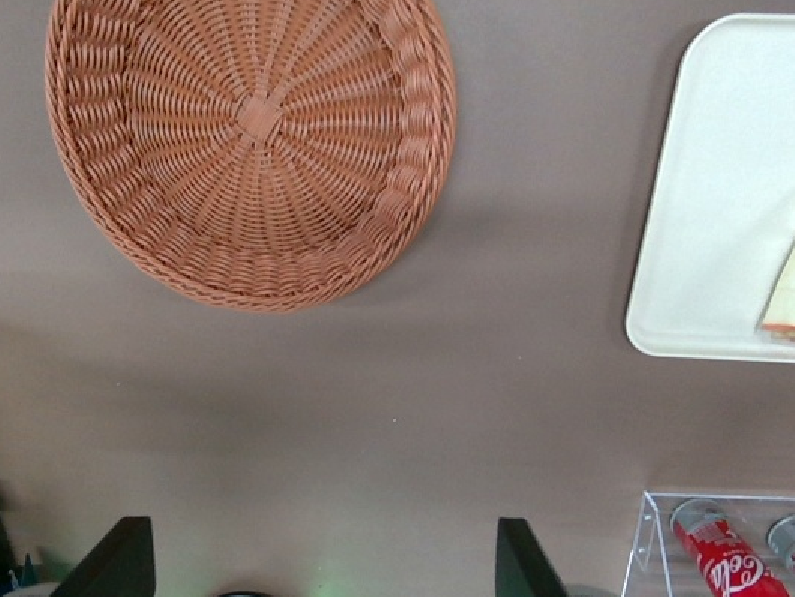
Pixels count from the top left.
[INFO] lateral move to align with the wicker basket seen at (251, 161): Left: 8 cm.
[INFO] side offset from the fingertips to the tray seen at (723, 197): Right: 29 cm.
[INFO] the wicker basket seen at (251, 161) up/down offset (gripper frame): Up: 14 cm.
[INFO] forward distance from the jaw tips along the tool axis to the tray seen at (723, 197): 32 cm.
